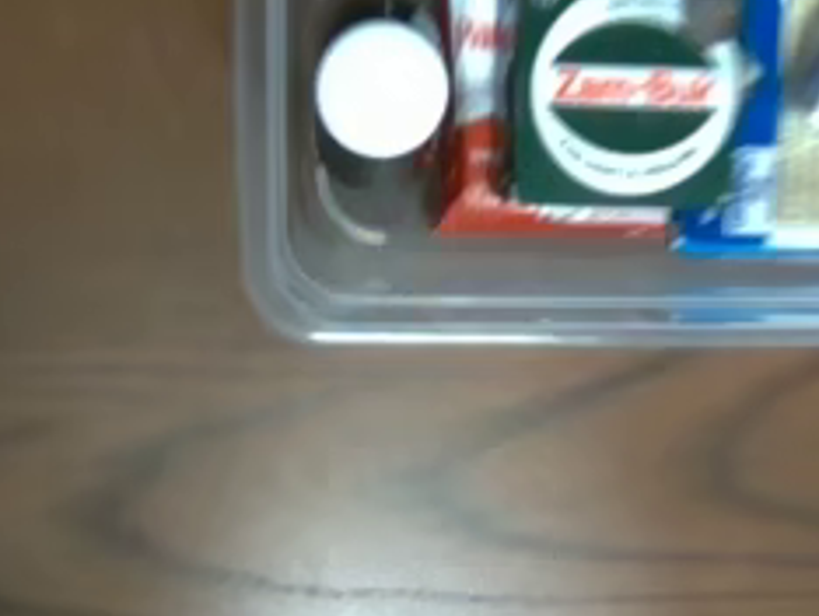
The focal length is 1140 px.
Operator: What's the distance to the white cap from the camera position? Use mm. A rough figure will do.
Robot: 271mm
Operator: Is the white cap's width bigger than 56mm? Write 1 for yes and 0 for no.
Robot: 0
